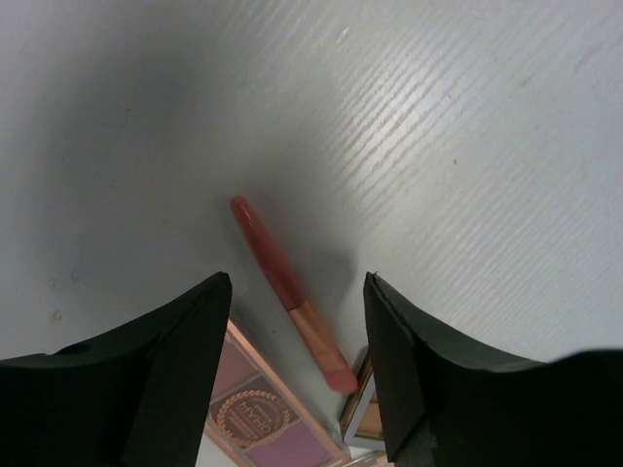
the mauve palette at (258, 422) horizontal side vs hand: Left
